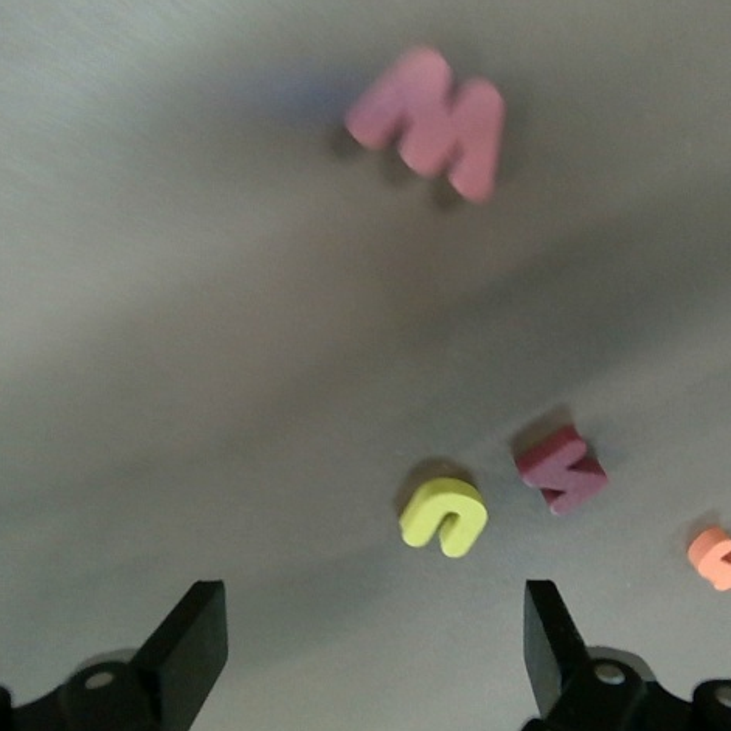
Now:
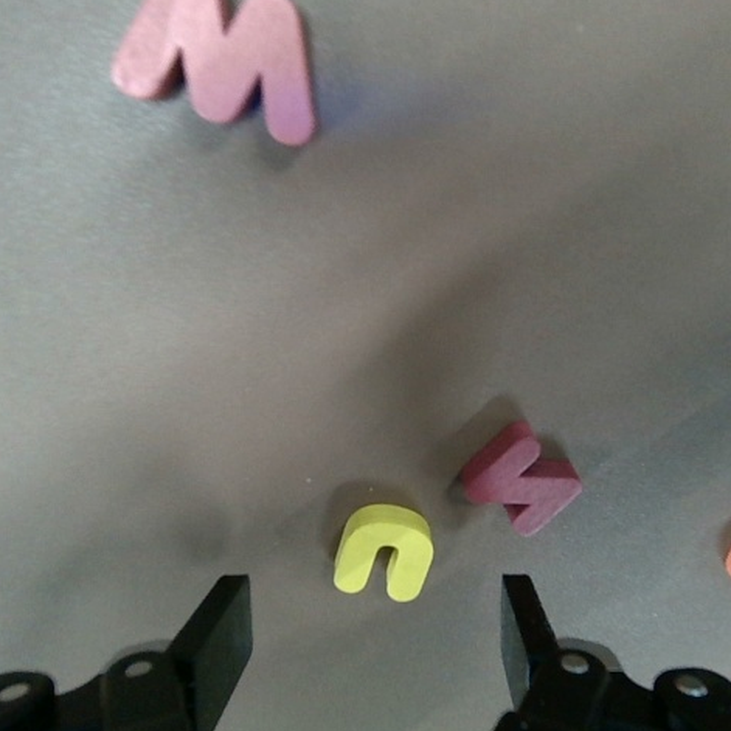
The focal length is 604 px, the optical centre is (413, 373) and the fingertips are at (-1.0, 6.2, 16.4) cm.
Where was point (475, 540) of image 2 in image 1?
[517, 514]
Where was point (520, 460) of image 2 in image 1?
[569, 456]
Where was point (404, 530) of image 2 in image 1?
[468, 500]
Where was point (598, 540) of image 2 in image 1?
[606, 524]
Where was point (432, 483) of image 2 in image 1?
[492, 466]
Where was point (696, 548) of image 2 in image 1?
[670, 537]
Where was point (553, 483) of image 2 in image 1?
[587, 476]
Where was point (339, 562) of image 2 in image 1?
[410, 521]
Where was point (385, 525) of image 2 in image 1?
[455, 495]
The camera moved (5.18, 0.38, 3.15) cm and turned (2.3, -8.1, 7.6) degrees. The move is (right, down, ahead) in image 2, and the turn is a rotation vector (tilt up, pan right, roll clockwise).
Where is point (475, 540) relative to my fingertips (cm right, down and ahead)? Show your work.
Match in image 1: (517, 514)
Lens distortion: small
Without the rotation = (517, 514) rotated by (-2.3, 8.1, -7.6) degrees = (630, 524)
Shift in x = 630 − 475 = 155 px
Pixels from centre = 630 − 413 = 217 px
Depth = (focal length × move right − pixels from centre × move ahead) ÷ shift = (604 × 5.18 − 217 × 3.15) ÷ 155 = (3128.72 − 683.55) ÷ 155 = 2445.17 ÷ 155 = 15.8 cm
Right of the camera = (x − centre x) × depth ÷ focal length = (475 − 413) × 15.8 ÷ 604 = 1.6 cm
Down from the camera = (y − centre y) × depth ÷ focal length = (540 − 373) × 15.8 ÷ 604 = 4.4 cm
Offset = (right, down, depth) − fingertips = (1.6, 4.4, 15.8) − (-1.0, 6.2, 16.4) = (2.6, -1.8, -0.6) cm
Between the fingers? no
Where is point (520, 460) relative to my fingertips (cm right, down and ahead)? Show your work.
Match in image 1: (569, 456)
Lens distortion: small
Without the rotation = (569, 456) rotated by (-2.3, 8.1, -7.6) degrees = (677, 457)
Shift in x = 677 − 520 = 157 px
Pixels from centre = 677 − 413 = 264 px
Depth = (focal length × move right − pixels from centre × move ahead) ÷ shift = (604 × 5.18 − 264 × 3.15) ÷ 157 = (3128.72 − 831.6) ÷ 157 = 2297.12 ÷ 157 = 14.6 cm
Right of the camera = (x − centre x) × depth ÷ focal length = (520 − 413) × 14.6 ÷ 604 = 2.6 cm
Down from the camera = (y − centre y) × depth ÷ focal length = (460 − 373) × 14.6 ÷ 604 = 2.1 cm
Offset = (right, down, depth) − fingertips = (2.6, 2.1, 14.6) − (-1.0, 6.2, 16.4) = (3.6, -4.1, -1.8) cm
Between the fingers? no
